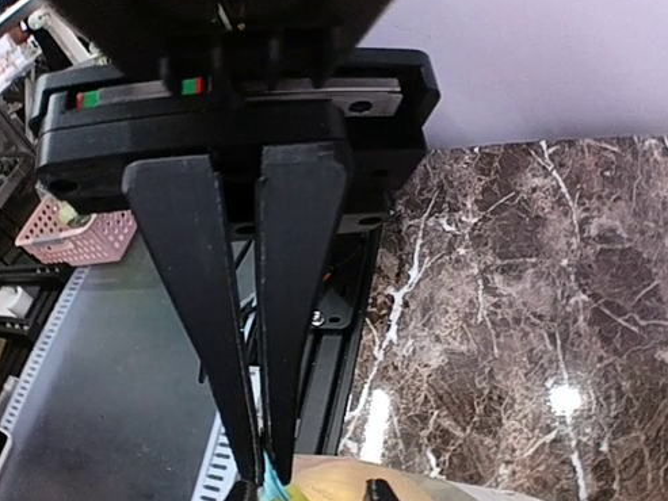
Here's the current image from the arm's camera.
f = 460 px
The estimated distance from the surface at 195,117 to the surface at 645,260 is 0.432 metres.
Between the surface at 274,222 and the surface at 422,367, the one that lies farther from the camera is the surface at 422,367.
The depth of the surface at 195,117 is 0.094 metres.
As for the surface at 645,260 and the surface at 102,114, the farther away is the surface at 645,260.
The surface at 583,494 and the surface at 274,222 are 0.326 metres apart.
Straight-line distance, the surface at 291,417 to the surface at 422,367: 0.312 metres.
